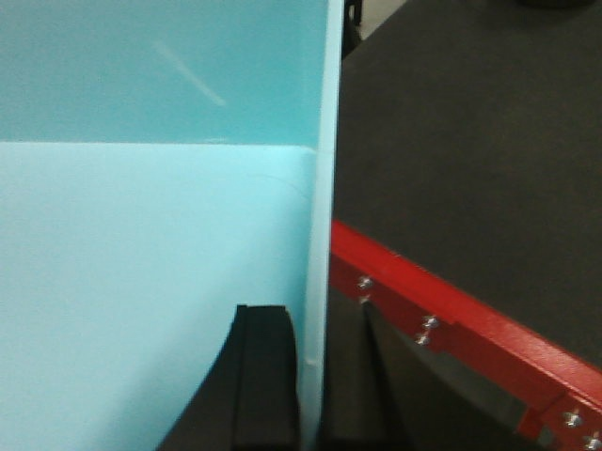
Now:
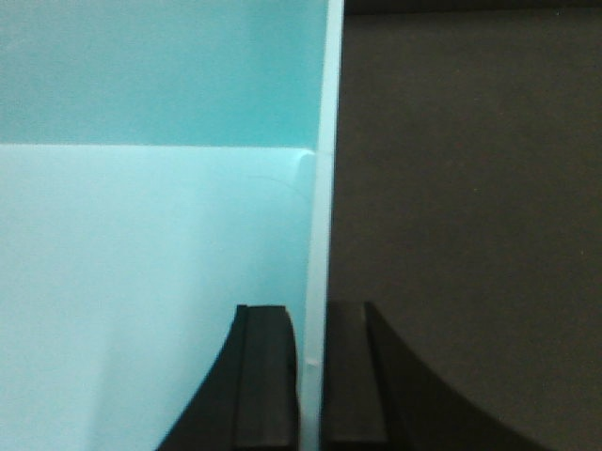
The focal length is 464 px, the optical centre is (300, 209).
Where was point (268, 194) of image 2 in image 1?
[269, 192]
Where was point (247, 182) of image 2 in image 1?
[248, 180]
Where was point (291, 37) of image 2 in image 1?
[291, 34]
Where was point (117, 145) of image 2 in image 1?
[117, 143]
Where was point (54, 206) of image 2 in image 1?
[54, 203]
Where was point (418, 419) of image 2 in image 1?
on the gripper
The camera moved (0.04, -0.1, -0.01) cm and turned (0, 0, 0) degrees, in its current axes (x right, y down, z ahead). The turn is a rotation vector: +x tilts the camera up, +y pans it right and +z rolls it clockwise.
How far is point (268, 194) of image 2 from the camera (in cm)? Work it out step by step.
Same point in image 1: (269, 192)
Lens distortion: small
Corrected for the turn = (269, 192) rotated by (0, 0, 0) degrees = (269, 192)
Disparity in y = 192 - 194 = -2 px, too small to triangulate
Depth by eye ≈ 23.0 cm
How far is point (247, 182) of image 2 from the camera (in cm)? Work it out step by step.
Same point in image 1: (248, 180)
Lens distortion: small
Corrected for the turn = (248, 180) rotated by (0, 0, 0) degrees = (248, 180)
Disparity in y = 180 - 182 = -2 px, too small to triangulate
Depth by eye ≈ 23.3 cm
